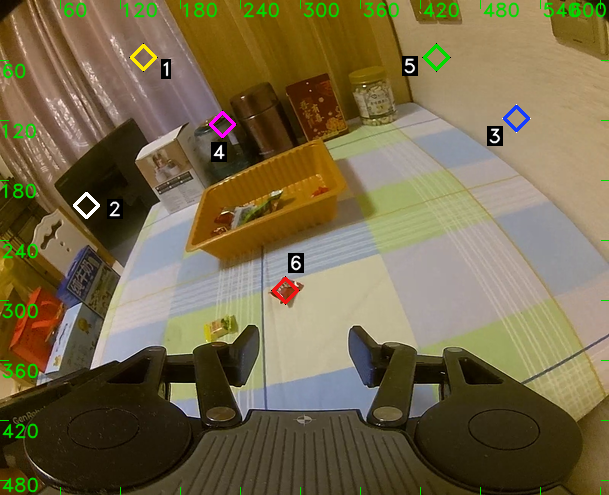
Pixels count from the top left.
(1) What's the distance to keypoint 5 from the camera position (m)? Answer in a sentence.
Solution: It's about 0.443 m away.
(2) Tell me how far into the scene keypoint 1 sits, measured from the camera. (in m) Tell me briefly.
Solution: Somewhere near 1.057 m.
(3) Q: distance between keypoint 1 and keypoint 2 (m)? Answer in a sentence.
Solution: I get 0.926 m.
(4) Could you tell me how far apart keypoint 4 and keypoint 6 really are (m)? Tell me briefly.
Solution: Just about 0.456 m.
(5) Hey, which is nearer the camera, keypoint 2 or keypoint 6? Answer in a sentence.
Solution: Keypoint 6 is the nearer one.
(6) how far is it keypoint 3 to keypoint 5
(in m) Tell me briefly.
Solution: Roughly 0.251 m.
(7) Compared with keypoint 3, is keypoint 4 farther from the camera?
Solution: Yes
